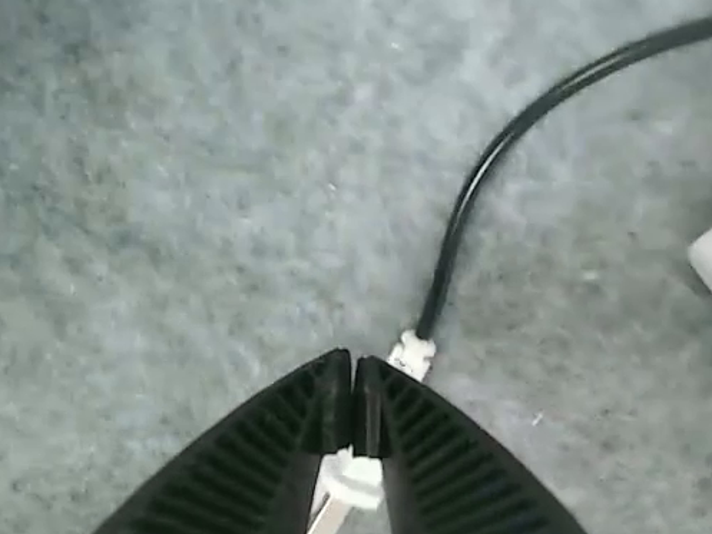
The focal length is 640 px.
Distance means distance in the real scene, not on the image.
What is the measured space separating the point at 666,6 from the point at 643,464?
109mm

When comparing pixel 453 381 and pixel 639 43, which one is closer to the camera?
pixel 639 43

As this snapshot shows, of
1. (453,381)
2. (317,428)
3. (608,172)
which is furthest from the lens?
(453,381)

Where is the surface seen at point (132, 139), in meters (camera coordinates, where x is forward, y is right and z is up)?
(0.138, -0.046, 0.026)

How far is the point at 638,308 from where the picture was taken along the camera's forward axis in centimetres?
14.5

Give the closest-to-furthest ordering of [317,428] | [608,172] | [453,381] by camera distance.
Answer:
[317,428]
[608,172]
[453,381]

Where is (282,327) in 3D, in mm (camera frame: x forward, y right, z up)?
(152, -17, -14)

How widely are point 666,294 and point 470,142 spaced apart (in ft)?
0.19

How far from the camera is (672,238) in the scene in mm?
138

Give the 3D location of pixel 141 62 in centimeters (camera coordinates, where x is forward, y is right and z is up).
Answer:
(13.2, -4.2, 4.1)

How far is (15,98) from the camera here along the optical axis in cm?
13.6

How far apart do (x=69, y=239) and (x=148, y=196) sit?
0.02 meters

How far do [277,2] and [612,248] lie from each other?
0.285 feet

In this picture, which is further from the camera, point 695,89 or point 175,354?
point 175,354

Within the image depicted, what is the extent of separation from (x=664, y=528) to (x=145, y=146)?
16.1 centimetres

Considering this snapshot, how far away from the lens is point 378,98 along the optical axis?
5.18 inches

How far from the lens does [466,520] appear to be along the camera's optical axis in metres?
0.09

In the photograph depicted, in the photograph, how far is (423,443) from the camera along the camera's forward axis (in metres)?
0.10

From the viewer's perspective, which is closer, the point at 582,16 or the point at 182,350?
the point at 582,16

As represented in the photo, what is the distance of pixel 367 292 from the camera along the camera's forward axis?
0.15 metres

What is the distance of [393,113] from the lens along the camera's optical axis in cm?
13.3

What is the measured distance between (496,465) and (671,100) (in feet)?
0.27

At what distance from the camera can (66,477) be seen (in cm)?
17.3
